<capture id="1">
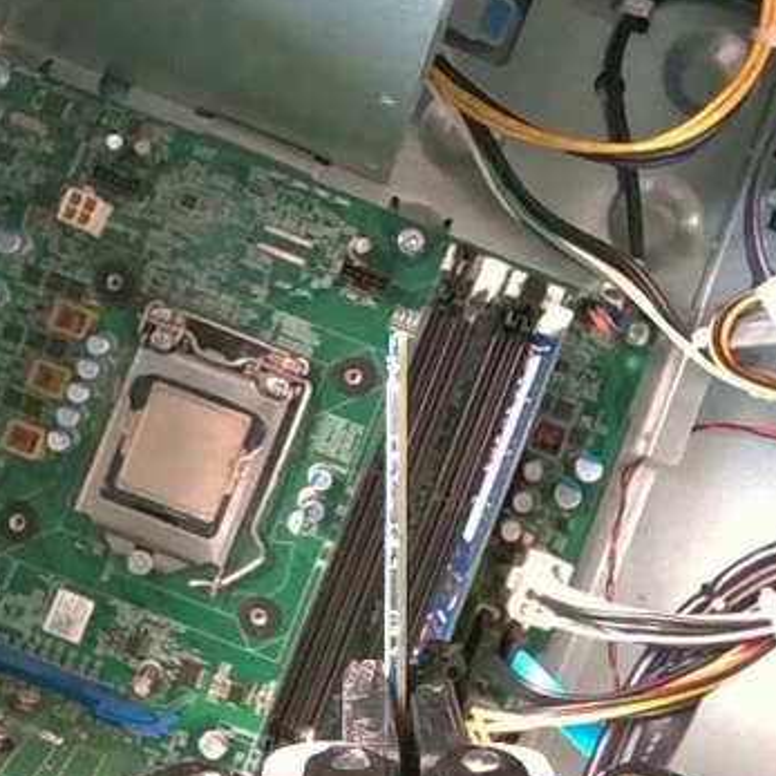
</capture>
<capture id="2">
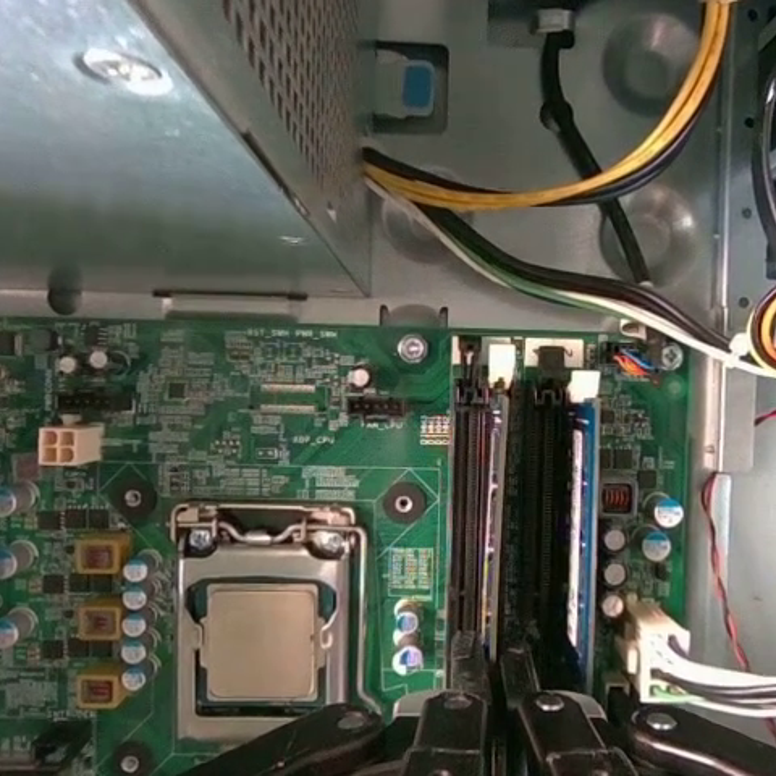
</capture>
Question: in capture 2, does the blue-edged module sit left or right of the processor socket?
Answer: right

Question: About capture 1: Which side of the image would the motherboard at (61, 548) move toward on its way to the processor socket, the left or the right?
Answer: right

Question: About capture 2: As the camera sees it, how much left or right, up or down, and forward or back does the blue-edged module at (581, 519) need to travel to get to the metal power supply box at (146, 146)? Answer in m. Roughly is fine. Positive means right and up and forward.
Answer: -0.06, +0.06, -0.09

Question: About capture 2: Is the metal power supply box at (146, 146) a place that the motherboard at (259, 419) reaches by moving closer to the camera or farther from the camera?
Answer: closer

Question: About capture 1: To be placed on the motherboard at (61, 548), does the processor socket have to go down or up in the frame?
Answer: down

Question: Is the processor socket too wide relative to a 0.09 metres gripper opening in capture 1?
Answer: no

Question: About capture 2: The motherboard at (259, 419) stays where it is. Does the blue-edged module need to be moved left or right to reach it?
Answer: left

